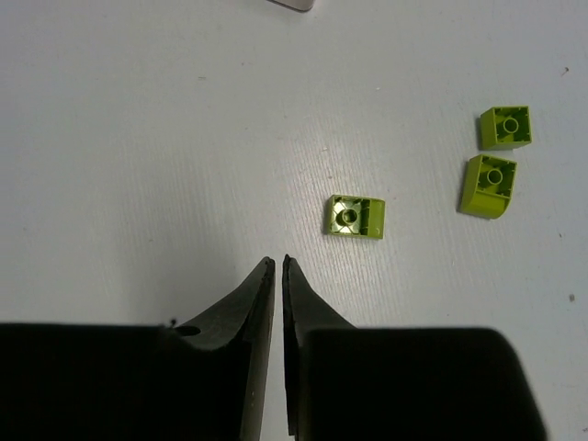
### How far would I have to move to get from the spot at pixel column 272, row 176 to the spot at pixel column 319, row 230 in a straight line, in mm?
60 mm.

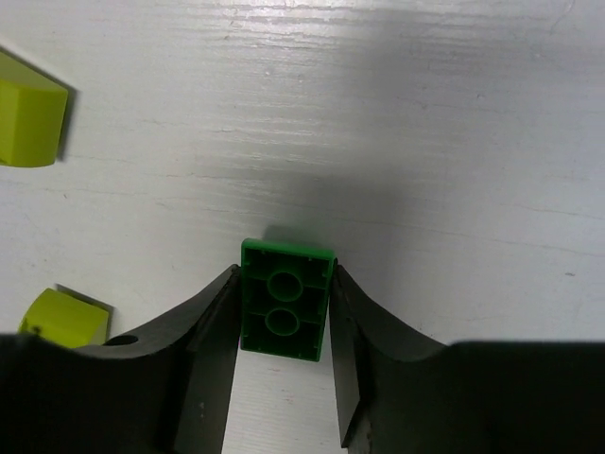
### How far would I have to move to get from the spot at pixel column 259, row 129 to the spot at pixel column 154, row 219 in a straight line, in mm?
61 mm.

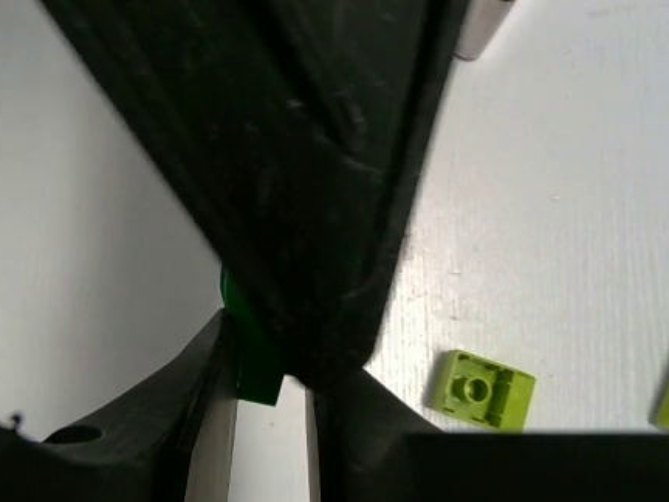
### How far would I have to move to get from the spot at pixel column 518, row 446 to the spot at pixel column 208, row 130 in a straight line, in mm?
62 mm.

